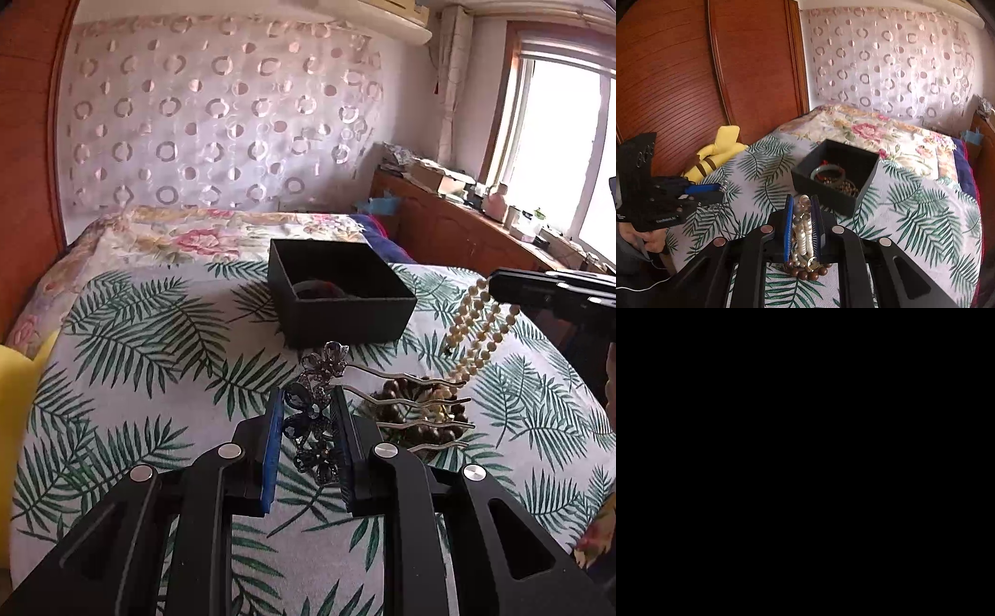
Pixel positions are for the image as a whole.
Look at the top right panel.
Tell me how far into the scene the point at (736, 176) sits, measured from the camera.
around 359 mm

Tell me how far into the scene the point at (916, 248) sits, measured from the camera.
around 162 mm

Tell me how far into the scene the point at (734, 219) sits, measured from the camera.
around 252 mm

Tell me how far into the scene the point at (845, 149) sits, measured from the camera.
around 324 mm

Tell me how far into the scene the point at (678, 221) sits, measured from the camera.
around 113 mm

